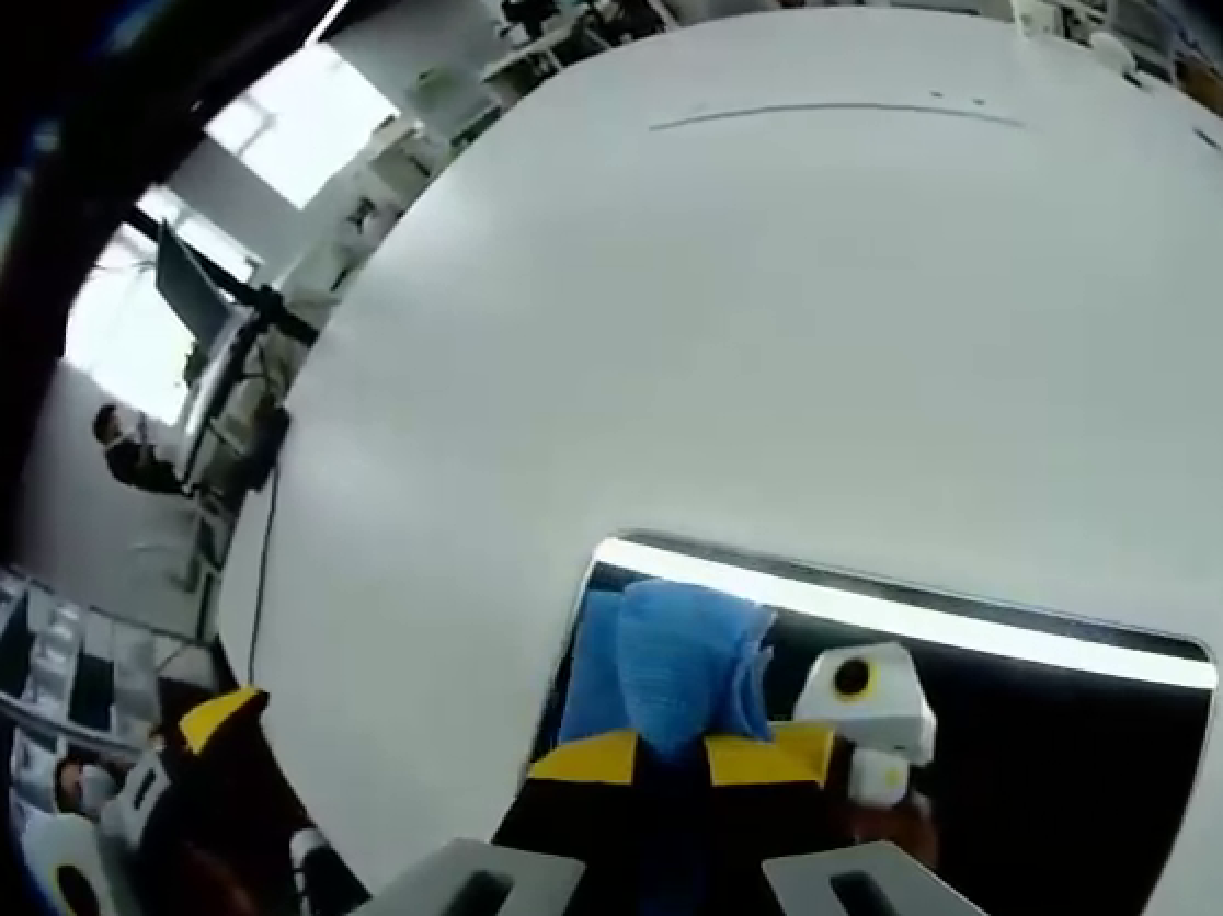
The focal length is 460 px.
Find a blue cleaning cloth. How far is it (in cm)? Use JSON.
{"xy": [669, 658], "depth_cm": 10.5}
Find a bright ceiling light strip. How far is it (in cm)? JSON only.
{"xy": [893, 616], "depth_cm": 11.5}
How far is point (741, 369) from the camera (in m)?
0.168
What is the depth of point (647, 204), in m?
0.236
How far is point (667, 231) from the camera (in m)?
0.218
